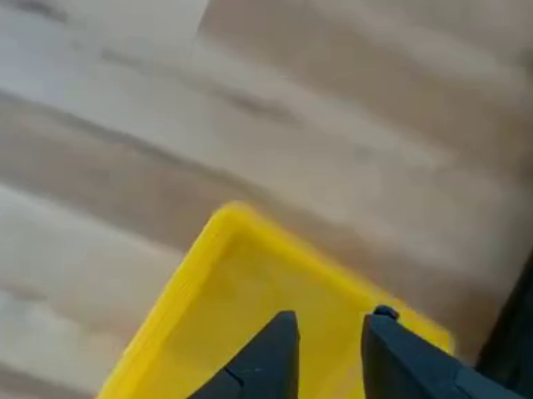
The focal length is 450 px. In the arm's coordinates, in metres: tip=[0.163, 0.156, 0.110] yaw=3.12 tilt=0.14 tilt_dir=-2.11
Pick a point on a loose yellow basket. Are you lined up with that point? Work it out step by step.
Loose yellow basket: pixel (240, 320)
Going straight down, the gripper lands at: (292, 227)
Gap right in the picture ≈ -0.029 m
Gap up in the picture ≈ -0.050 m
Picture right, in the arm's axes = (cos(yaw), sin(yaw)) = (cos(3.12), sin(3.12)) = (-1.000, 0.022)
Picture up, in the arm's axes = (-sin(yaw), cos(yaw)) = (-0.022, -1.000)
Move = gap right · picture right + gap up · picture up = -0.029 · (-1.000, 0.022) + (-0.050) · (-0.022, -1.000) = (0.030, 0.049) m
Target = tip + move = (0.163, 0.156) + (0.030, 0.049) = (0.193, 0.205) m
Distance to move = √(0.030² + 0.049²) = 0.057 m
Lined up (within 0.02 m)? 0.057 ≥ 0.02, so no
